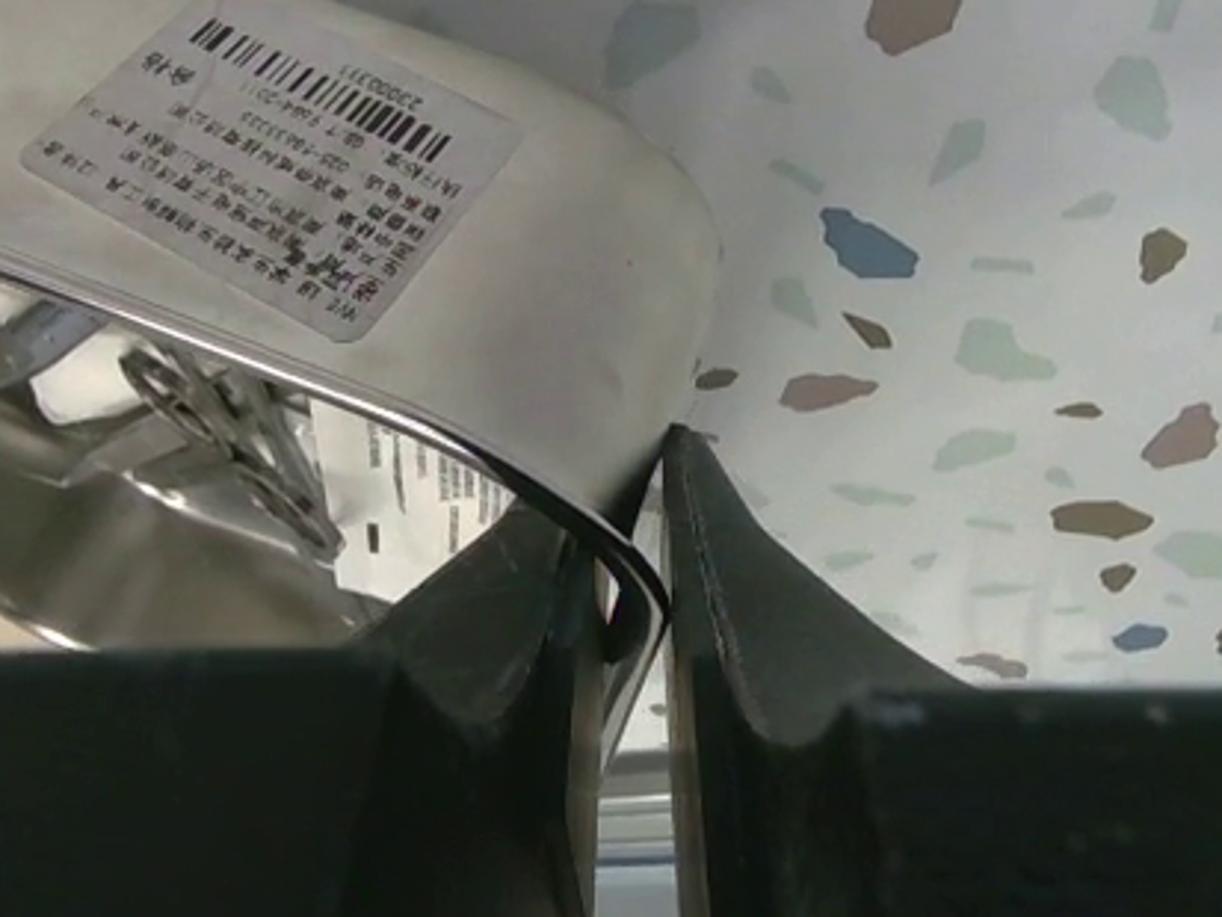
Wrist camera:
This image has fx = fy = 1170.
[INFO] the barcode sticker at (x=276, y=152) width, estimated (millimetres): 41
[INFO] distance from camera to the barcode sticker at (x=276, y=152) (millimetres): 123
